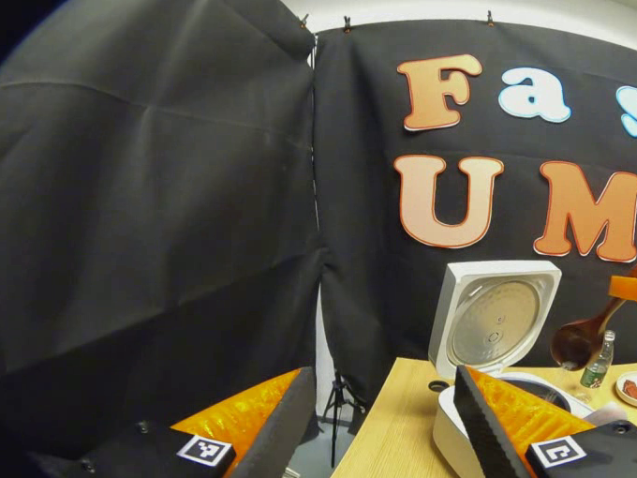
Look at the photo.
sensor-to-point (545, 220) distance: 26 inches
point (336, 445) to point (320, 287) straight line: 34 inches
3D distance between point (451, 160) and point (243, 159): 23 inches
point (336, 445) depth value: 42 inches
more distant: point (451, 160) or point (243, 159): point (451, 160)
